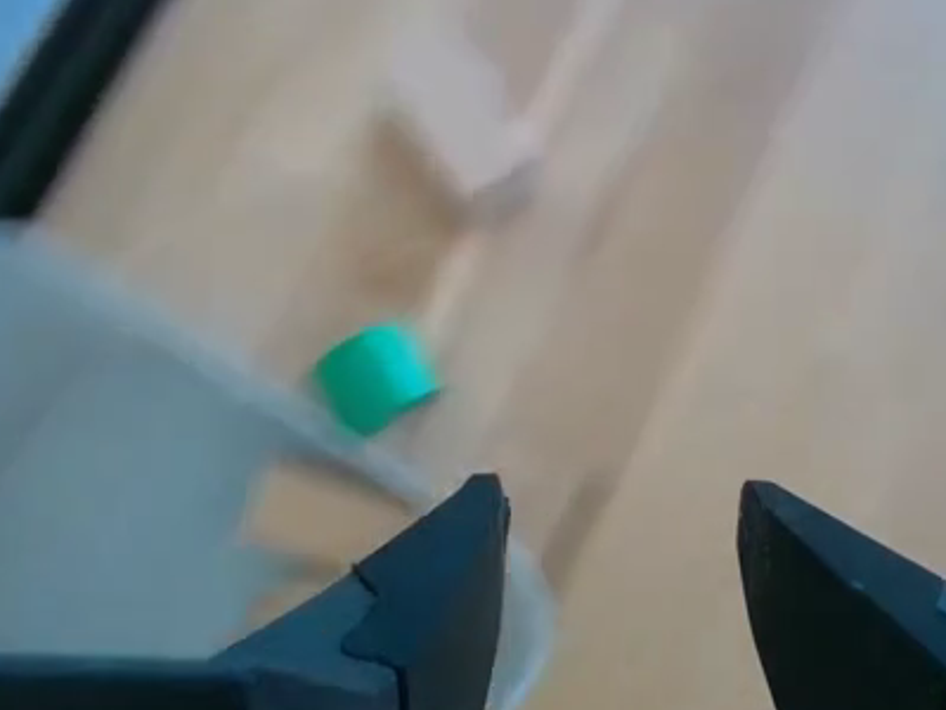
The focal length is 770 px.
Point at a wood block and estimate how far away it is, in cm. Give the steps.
Location: (471, 140)
Opposite edges: (402, 42), (523, 200)
Span in pixels = √((523 - 402)² + (200 - 42)²) = 199 px
True span ≈ 7.1 cm
Distance = focal length · true span / span in pixels = 770 · 7.1 / 199 = 27.5 cm
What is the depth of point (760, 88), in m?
0.311
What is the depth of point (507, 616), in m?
0.204
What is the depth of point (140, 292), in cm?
28.9
